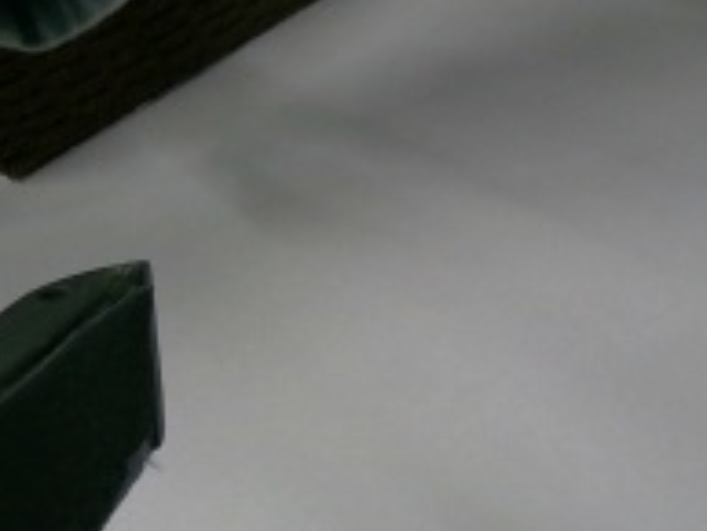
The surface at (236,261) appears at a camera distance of 315 millimetres.
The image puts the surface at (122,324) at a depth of 82 millimetres.
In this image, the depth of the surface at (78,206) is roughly 391 millimetres.
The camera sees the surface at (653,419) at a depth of 198 millimetres.
